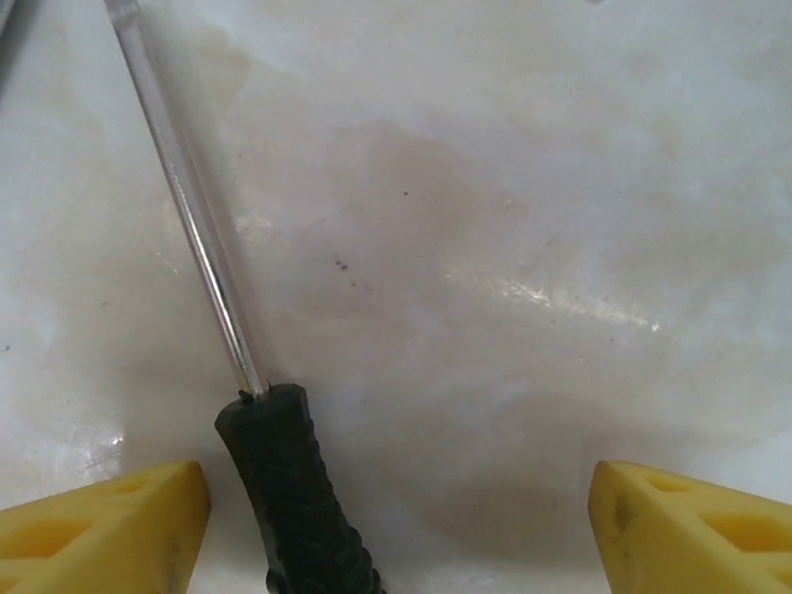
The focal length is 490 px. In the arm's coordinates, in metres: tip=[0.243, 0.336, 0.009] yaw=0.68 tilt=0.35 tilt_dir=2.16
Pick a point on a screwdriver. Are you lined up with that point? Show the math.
Screwdriver: at (317, 556)
Spot straight below the gripper: (399, 483)
Error right in the image ~ -0.014 m
Error up in the image ~ -0.008 m
Image right, in the arm's axes = (cos(yaw), sin(yaw)) = (cos(0.68), sin(0.68)) = (0.778, 0.629)
Image up, in the arm's axes = (-sin(yaw), cos(yaw)) = (-0.629, 0.778)
Move = error right * image right + error up * image up = -0.014 * (0.778, 0.629) + (-0.008) * (-0.629, 0.778) = (-0.006, -0.015) m
Goal = tip + move = (0.243, 0.336) + (-0.006, -0.015) = (0.237, 0.321) m
Distance to move = sqrt((-0.006)**2 + (-0.015)**2) = 0.016 m
Lined up (within 0.02 m)? 0.016 < 0.02, so yes
